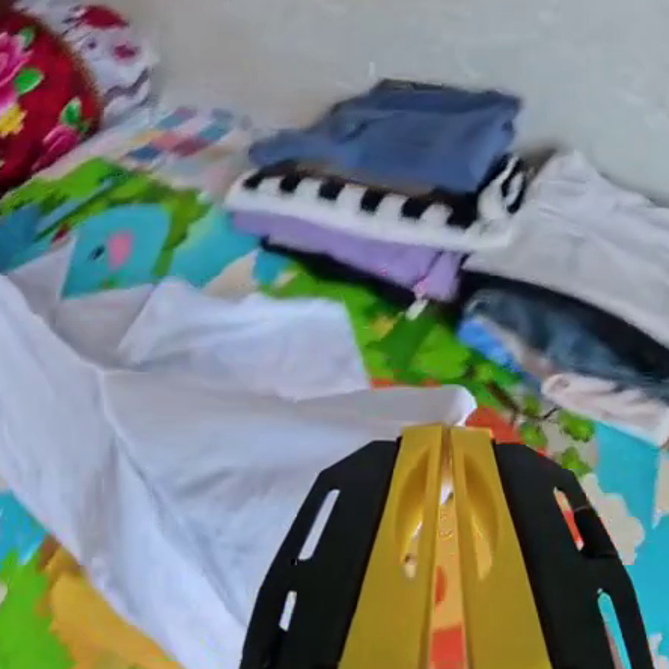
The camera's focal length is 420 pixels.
Can you see whether point <648, 356> or point <457, 225> is farther from the camera?
Answer:
Point <457, 225>.
Q: distance between point <412, 85> and point <338, 68>?
Answer:
0.146m.
Figure out the depth difference between point <338, 68> and the closer point <511, 184>
Answer:
0.227m.
Are the camera and point <412, 85> separated by more than 1.2m?
Answer:
No.
Does the camera see point <368, 193> at a greater distance than point <151, 240>?
Answer:
No.
What distance separates point <457, 225> from point <511, 184>?
Answer:
0.082m.
